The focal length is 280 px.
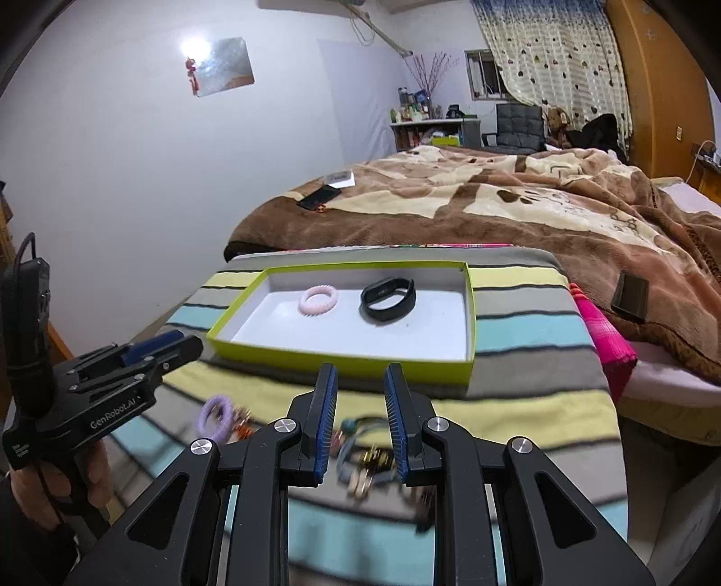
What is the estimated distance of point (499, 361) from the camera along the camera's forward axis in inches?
8.72

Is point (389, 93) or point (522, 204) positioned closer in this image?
point (522, 204)

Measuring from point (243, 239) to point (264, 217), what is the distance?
0.104 metres

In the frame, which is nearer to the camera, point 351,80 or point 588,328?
point 588,328

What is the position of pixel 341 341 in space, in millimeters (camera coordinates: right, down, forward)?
(-17, 40, 284)

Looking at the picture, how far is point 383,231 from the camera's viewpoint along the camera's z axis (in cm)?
61.6

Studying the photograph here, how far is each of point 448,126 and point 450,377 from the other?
2540 mm

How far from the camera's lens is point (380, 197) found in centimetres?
83.8

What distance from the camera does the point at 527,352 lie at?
0.219 meters

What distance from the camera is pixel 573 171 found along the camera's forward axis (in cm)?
79.1

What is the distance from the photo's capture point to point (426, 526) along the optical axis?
0.130m

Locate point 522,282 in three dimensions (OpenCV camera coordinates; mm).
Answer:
(202, -24, 301)

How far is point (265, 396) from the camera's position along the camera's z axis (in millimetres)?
242

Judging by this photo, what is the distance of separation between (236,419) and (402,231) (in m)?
0.500

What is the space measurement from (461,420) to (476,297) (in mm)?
159

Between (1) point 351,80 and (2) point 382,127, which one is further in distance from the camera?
(2) point 382,127

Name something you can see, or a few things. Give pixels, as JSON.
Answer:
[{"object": "small dark flat case", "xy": [631, 296]}, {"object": "pink cloth", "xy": [608, 346]}]

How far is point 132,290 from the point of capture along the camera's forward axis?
1142 millimetres
